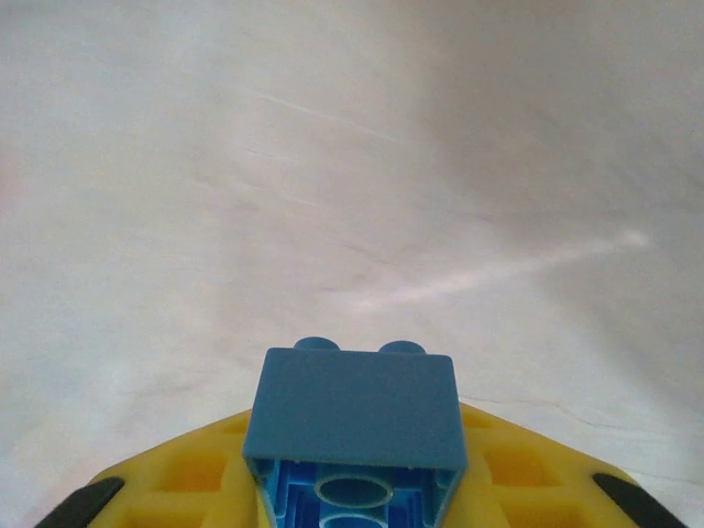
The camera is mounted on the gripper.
(1) Camera distance of the blue brick at (x=352, y=413)? Tell me briefly.
Solution: It's about 6.2 cm away.
(2) What's the z-distance of point (x=17, y=202) from the camera? Tell me briefly.
Solution: 21.1 cm.
(3) Given point (x=264, y=111) and point (x=164, y=198), return the one closer to the camera. Tell me briefly.
Solution: Should be point (x=264, y=111).
(4) What's the depth to point (x=277, y=200)? Tell me briefly.
Solution: Somewhere near 16.2 cm.
